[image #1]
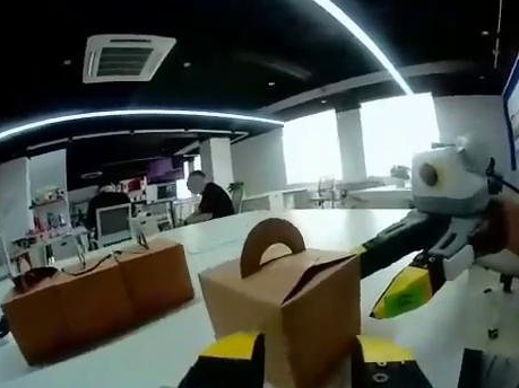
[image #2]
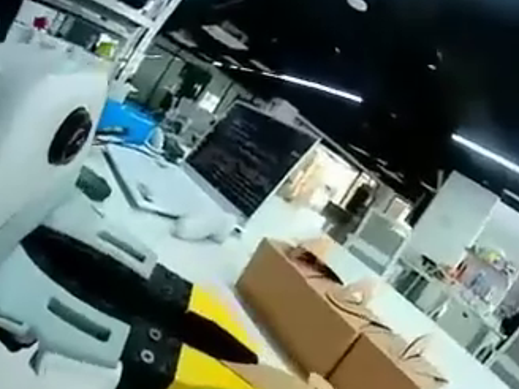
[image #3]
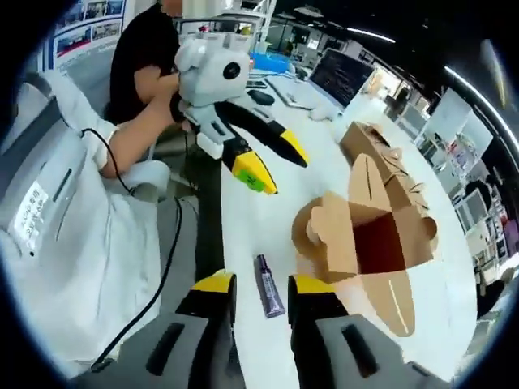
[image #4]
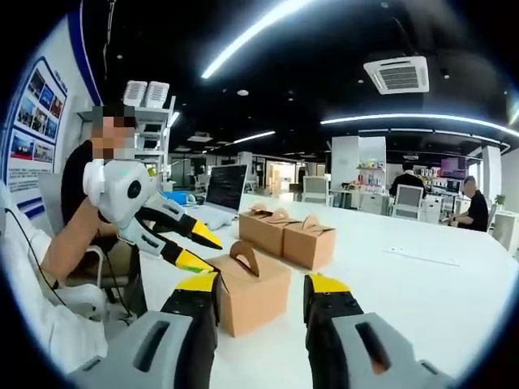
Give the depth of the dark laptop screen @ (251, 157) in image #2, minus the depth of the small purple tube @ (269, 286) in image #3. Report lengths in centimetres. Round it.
60 cm

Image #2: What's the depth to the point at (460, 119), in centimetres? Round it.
355 cm

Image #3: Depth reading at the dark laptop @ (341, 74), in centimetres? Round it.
54 cm

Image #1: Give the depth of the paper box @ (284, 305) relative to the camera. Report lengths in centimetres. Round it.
12 cm

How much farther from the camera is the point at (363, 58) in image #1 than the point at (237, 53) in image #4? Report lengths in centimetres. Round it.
131 cm

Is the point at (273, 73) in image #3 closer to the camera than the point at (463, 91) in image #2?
yes

